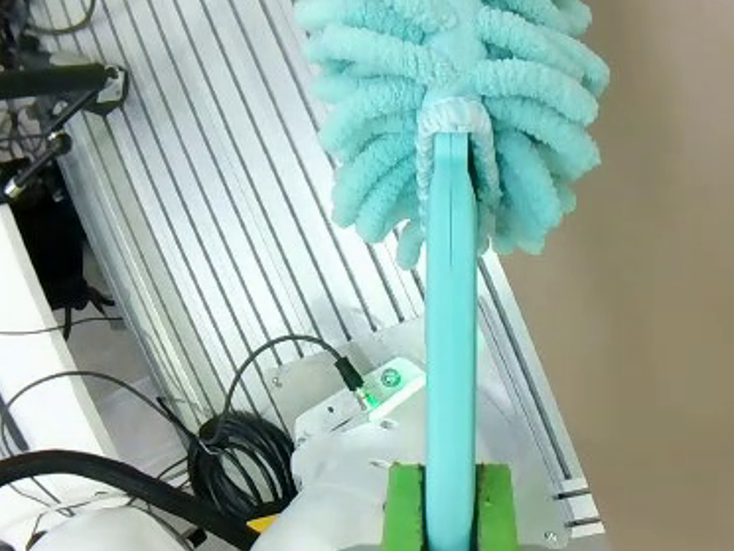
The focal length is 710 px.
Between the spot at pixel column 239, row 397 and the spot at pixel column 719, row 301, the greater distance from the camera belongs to the spot at pixel column 239, row 397.
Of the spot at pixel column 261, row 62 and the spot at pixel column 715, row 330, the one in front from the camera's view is the spot at pixel column 715, row 330.
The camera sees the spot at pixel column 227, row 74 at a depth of 63.6 centimetres.
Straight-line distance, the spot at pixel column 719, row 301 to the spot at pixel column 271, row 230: 41.6 centimetres.
